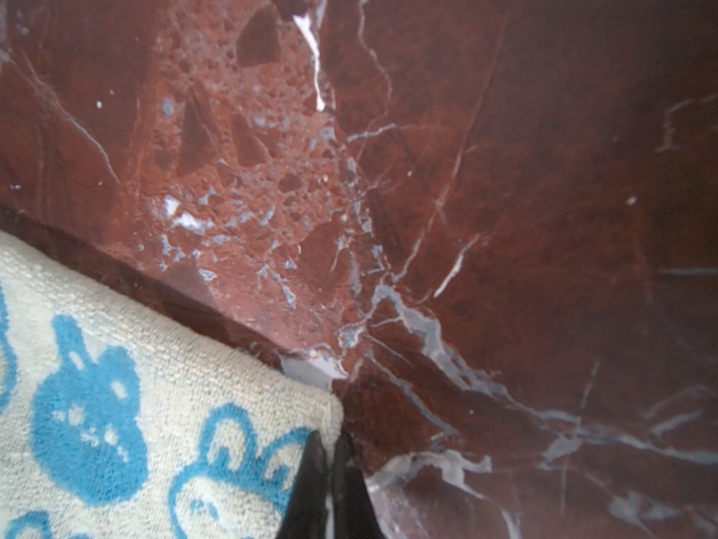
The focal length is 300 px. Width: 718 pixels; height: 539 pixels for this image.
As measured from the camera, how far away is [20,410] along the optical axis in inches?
3.92

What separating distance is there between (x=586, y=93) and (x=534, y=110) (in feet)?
0.041

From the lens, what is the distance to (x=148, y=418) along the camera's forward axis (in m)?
0.095

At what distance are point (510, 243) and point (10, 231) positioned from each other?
178 millimetres

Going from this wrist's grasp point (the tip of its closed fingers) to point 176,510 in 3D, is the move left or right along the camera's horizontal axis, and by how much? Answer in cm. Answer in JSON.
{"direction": "left", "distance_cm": 5.2}

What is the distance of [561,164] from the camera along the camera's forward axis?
0.089m

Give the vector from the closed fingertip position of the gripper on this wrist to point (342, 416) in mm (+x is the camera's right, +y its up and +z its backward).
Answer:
(6, 8, -1)

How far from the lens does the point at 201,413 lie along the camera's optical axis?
93mm

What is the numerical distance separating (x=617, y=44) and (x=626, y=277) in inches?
2.21

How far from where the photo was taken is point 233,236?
0.097 meters

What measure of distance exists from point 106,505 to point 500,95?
0.595 ft

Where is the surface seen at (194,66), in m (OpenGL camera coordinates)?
(-0.053, 0.062, -0.093)

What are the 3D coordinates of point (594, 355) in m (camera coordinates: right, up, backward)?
(0.065, -0.022, -0.093)

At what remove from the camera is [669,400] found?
92mm

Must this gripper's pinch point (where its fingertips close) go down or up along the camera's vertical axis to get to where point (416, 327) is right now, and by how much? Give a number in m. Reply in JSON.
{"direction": "up", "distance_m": 0.034}

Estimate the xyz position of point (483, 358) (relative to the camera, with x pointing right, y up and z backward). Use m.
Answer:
(0.036, -0.025, -0.095)

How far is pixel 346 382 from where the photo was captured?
0.322 feet

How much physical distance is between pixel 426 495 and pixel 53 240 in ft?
0.513

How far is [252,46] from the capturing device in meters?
0.092

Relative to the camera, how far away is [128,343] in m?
0.093

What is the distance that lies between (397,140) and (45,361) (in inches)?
5.50

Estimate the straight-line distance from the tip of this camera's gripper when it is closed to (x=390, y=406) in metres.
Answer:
0.024
